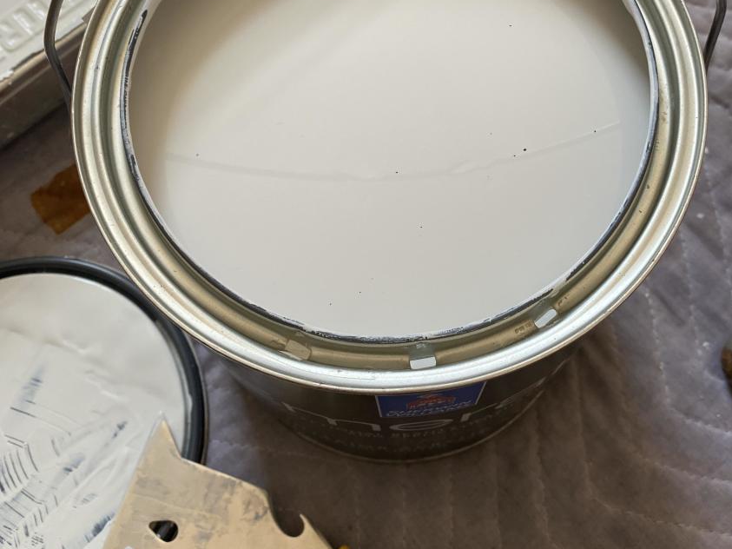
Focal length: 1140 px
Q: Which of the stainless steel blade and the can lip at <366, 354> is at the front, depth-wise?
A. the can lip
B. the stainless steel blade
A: A
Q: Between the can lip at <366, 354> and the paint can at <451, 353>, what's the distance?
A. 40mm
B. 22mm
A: B
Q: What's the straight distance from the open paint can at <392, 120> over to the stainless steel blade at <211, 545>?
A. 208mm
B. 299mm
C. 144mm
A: C
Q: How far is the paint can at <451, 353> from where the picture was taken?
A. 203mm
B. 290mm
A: B
